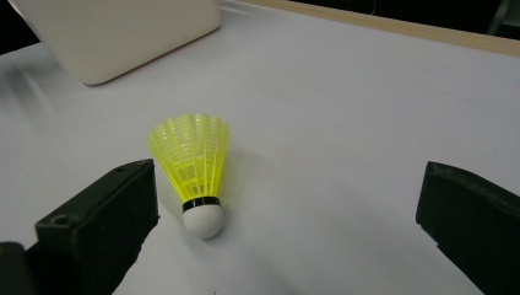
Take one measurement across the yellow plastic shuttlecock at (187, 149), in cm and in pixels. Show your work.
True span ~ 7.0 cm
Edges: (182, 213), (191, 114)
Span in pixels = sqrt((191 - 182)**2 + (213 - 114)**2) = 99 px
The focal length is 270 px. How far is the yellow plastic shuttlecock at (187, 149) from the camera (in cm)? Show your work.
Depth = focal length * true span / span in pixels = 270 * 7.0 / 99 = 19.1 cm
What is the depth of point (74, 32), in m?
0.307
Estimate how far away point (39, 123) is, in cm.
31.6
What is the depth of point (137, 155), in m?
0.252
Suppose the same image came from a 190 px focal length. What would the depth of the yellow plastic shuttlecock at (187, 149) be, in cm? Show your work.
Depth = focal length * true span / span in pixels = 190 * 7.0 / 99 = 13.4 cm
